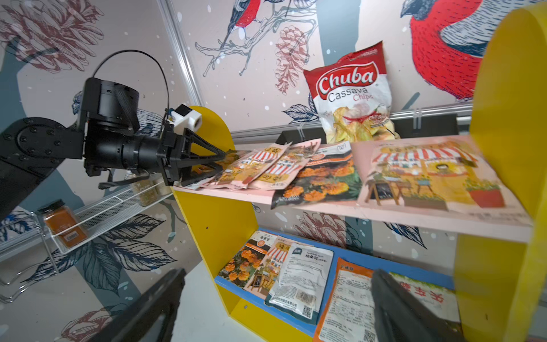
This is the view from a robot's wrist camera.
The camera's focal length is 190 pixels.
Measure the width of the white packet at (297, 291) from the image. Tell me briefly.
The white packet at (297, 291) has a width of 10.3 cm.
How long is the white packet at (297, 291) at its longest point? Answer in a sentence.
Measured end to end, the white packet at (297, 291) is approximately 16.1 cm.
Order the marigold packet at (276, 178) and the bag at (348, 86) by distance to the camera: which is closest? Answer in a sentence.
Of the marigold packet at (276, 178) and the bag at (348, 86), the lower depth value goes to the marigold packet.
